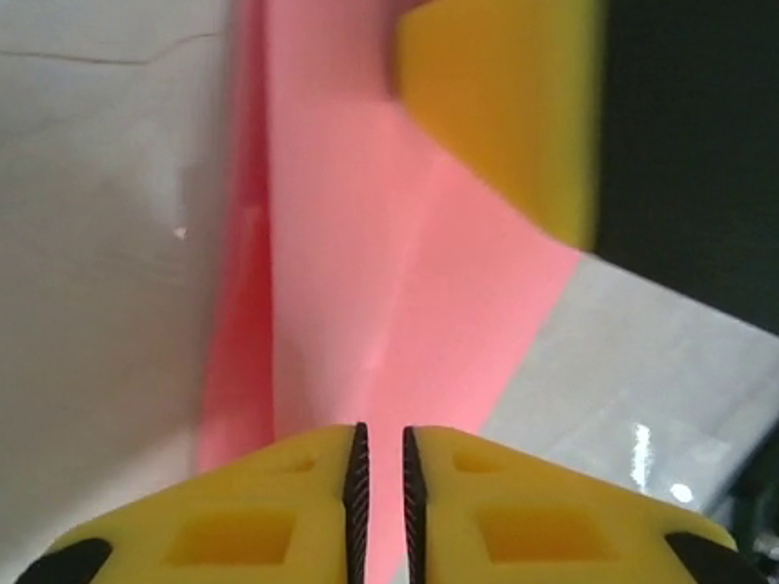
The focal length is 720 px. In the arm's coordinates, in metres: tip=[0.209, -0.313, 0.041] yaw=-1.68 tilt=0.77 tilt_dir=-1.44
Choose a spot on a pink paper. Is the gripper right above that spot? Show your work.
Pink paper: at (390, 246)
Where the gripper would land: (277, 388)
Gap right in the picture: about 0.023 m
Gap up in the picture: about 0.018 m
Picture right, in the arm's axes = (cos(yaw), sin(yaw)) = (cos(-1.68), sin(-1.68)) = (-0.109, -0.994)
Picture up, in the arm's axes = (-sin(yaw), cos(yaw)) = (0.994, -0.109)
Move = gap right * picture right + gap up * picture up = 0.023 * (-0.109, -0.994) + 0.018 * (0.994, -0.109) = (0.015, -0.025) m
Goal = tip + move = (0.209, -0.313) + (0.015, -0.025) = (0.224, -0.338) m
Distance to move = sqrt(0.015^2 + (-0.025)^2) = 0.029 m
Lined up (within 0.02 m)? 0.029 >= 0.02, so no
